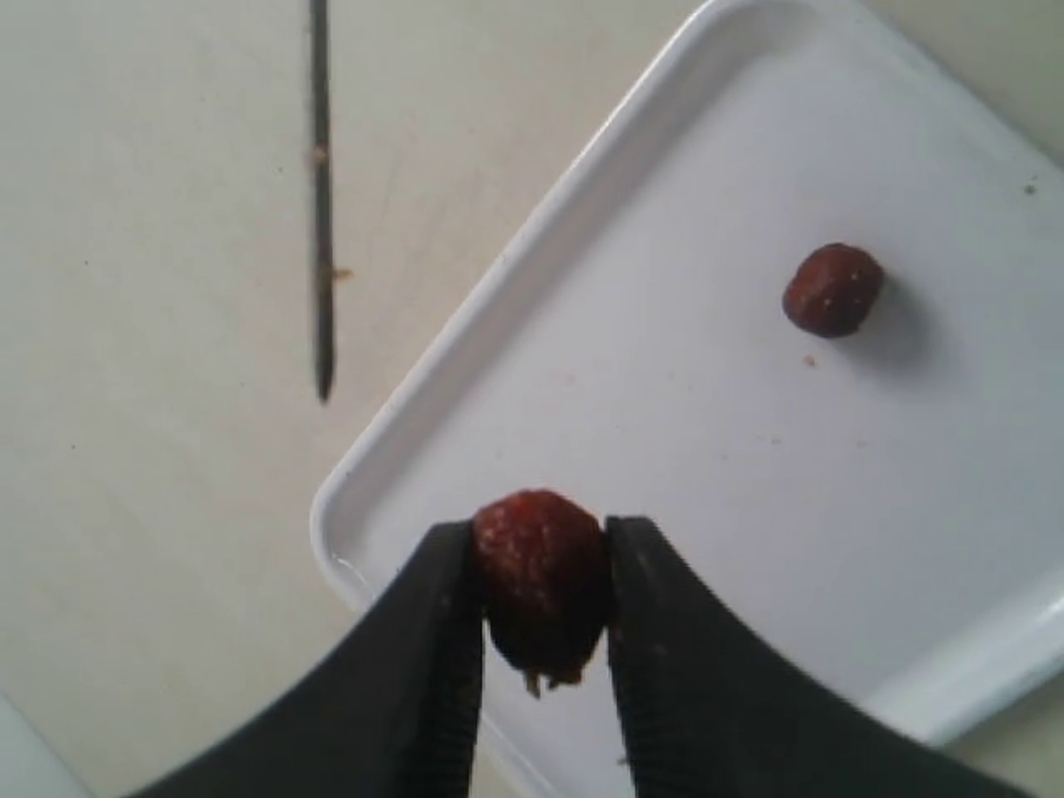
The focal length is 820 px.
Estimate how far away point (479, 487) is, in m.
0.291
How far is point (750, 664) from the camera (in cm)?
7.8
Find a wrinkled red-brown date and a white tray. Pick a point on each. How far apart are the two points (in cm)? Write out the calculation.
Wrinkled red-brown date: at (537, 544), depth: about 10.7 cm
White tray: at (866, 497), depth: about 24.0 cm
Offset across the image: about 9.9 cm
Depth offset = 24.0 - 10.7 = 13.3 cm
Straight-line distance = sqrt(offset across the image^2 + depth offset^2) = sqrt(9.9^2 + 13.3^2) = 16.6 cm
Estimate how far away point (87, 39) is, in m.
0.320
